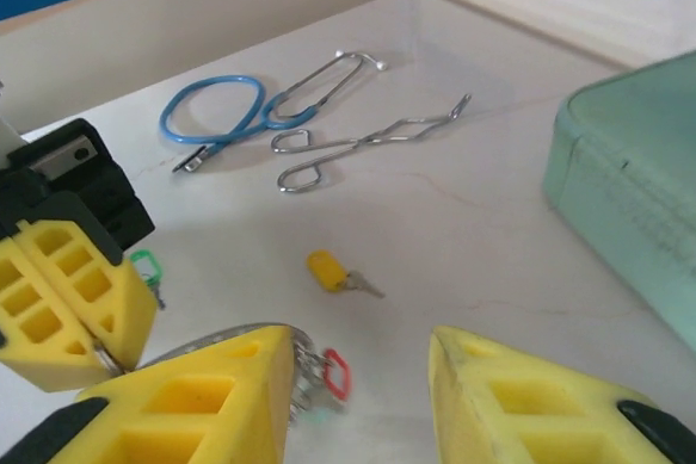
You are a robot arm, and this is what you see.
If the goal is alignment with the yellow key at 331,271, is the correct sideways move for the gripper right or left?
left

which way should the case at 656,195 move sideways to be horizontally centered in the image? one word please.
left

Given the case at 656,195, is the red key at 334,373 left or right of it in the image?
left

Which vertical direction in the image leads the gripper away from the red key at 334,373?
up

